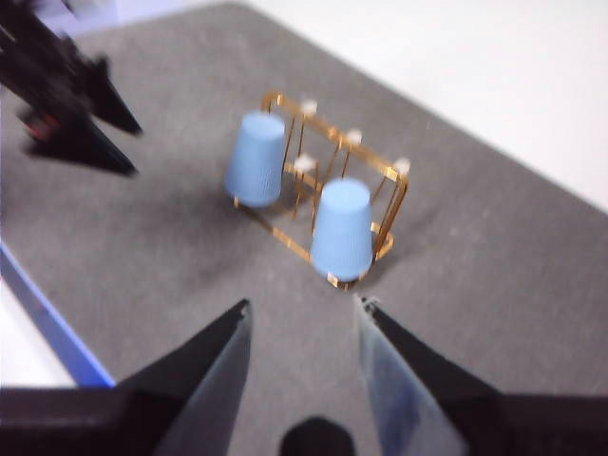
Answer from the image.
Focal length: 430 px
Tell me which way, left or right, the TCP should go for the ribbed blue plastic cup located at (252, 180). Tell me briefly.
My answer: left.
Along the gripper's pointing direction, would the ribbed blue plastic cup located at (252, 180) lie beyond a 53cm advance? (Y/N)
N
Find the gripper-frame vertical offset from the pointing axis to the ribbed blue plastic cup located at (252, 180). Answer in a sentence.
You'd move 7.2cm down.
